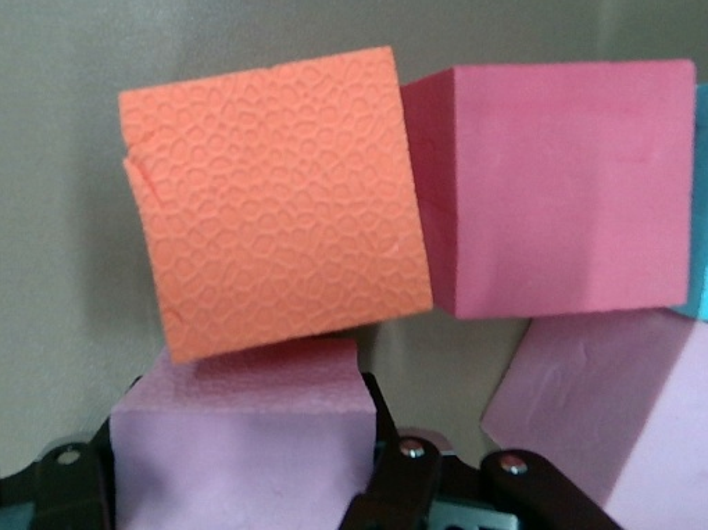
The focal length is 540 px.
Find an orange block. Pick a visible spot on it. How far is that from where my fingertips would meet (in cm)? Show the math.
Where the fingertips would meet: at (255, 394), depth ≈ 16.4 cm
Orange block: at (270, 176), depth ≈ 11.0 cm
Forward = object depth - fingertip depth = 11.0 - 16.4 = -5.4 cm
Right of the fingertips ≈ 0.7 cm
Down from the fingertips ≈ -6.4 cm
Straight-line distance = √(forward² + right² + down²) = √((-5.4)² + 0.7² + (-6.4)²) = 8.4 cm
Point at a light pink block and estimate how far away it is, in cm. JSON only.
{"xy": [618, 394], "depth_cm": 14.4}
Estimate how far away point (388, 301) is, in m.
0.115
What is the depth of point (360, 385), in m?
0.129
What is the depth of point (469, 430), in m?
0.191
